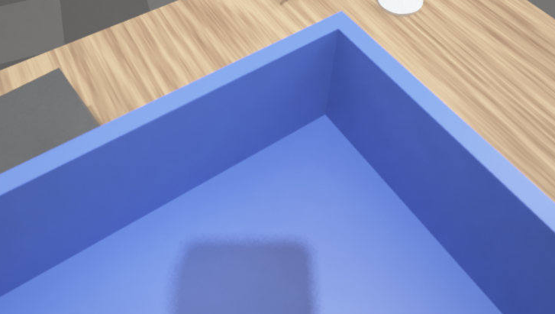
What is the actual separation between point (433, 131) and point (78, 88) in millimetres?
153

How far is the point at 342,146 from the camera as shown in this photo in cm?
15.7

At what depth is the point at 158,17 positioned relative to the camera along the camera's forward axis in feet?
0.659

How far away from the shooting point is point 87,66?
0.184m

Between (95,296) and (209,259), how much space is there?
0.126ft

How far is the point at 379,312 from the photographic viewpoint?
0.414 feet

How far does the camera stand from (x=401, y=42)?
0.622ft

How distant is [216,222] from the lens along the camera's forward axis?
0.142 m

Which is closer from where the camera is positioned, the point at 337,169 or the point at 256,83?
the point at 256,83

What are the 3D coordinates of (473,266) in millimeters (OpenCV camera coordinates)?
(62, 35, 126)

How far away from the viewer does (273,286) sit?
0.131 meters

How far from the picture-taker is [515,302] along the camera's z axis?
0.117 m

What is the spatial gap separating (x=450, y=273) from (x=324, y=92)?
0.077m

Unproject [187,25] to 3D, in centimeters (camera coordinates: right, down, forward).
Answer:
(-4.6, -6.7, 19.8)

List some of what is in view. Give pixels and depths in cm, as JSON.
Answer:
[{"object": "coin", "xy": [399, 0], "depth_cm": 20.2}, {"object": "block", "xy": [28, 122], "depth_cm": 12.8}]

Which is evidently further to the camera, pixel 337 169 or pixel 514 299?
pixel 337 169

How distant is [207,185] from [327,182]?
46 mm
